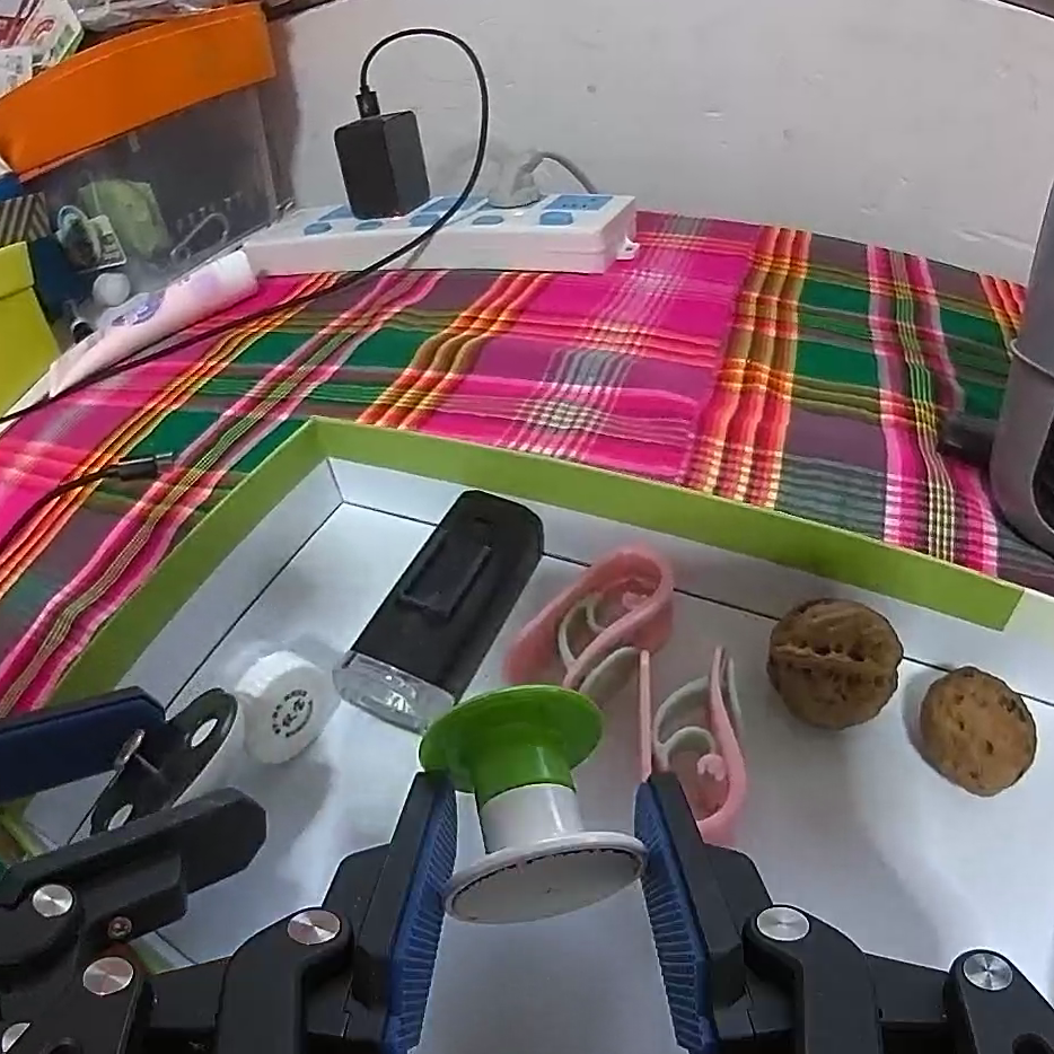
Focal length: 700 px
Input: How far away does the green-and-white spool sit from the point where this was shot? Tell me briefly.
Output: Depth: 109 mm.
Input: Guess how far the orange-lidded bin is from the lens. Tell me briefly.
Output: Somewhere near 325 mm.
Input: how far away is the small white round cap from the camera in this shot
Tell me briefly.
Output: The small white round cap sits about 151 mm away.
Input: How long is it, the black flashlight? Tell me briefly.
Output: That's around 66 mm.
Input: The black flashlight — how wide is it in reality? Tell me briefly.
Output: I'd estimate 27 mm.
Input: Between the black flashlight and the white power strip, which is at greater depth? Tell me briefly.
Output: The white power strip is the farther one.
